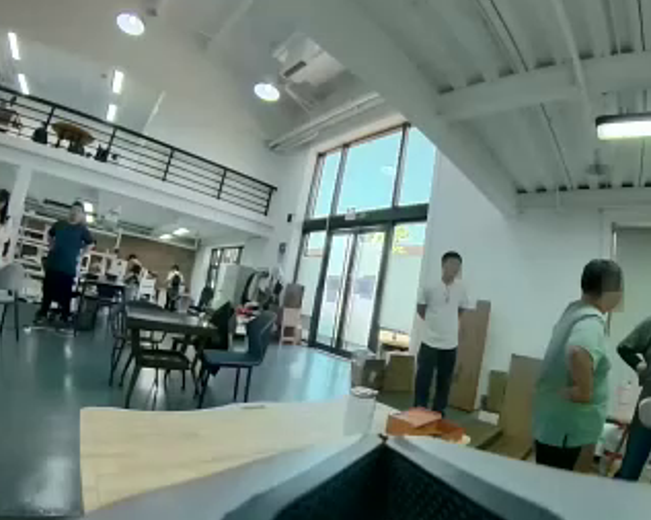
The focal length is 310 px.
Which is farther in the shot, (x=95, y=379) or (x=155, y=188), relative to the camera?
(x=155, y=188)

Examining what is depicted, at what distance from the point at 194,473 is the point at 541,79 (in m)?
2.431

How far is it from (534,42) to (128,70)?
655.0 centimetres

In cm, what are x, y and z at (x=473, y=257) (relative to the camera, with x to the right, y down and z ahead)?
(177.1, -4.2, 346.6)

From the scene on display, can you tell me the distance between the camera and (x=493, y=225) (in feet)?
11.007

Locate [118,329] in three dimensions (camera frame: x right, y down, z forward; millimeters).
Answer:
(-1708, 536, 2337)

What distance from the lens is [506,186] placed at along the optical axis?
2864 millimetres

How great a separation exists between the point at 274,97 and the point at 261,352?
5.246 meters

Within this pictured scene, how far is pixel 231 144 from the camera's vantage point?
654.5 cm

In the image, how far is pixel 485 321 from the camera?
3.067m

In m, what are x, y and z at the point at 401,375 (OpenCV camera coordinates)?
(0.892, 1.392, 3.500)

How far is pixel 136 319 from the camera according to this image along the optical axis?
6.103 ft

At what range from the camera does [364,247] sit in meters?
5.232

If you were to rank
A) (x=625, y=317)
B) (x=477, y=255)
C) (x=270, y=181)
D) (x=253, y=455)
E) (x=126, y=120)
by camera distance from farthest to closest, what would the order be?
1. (x=270, y=181)
2. (x=126, y=120)
3. (x=477, y=255)
4. (x=625, y=317)
5. (x=253, y=455)

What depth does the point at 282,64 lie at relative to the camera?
5479mm

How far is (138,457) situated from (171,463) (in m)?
0.095

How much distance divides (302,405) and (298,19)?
6.178ft

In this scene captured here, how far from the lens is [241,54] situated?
5572 mm

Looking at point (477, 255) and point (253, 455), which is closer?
point (253, 455)

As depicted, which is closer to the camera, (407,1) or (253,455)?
(253,455)

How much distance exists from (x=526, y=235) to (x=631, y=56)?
7.497ft

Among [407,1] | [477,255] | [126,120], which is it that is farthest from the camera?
[126,120]

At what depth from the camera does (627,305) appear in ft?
7.176
